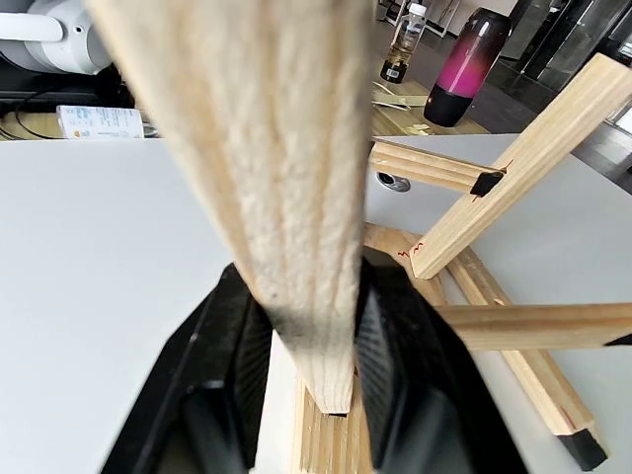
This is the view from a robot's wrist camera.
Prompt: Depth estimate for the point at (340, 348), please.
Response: 3.2 inches

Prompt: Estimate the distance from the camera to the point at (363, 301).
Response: 2.7 inches

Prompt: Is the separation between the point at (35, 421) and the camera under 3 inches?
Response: no

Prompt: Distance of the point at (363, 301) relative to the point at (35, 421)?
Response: 8.7 inches

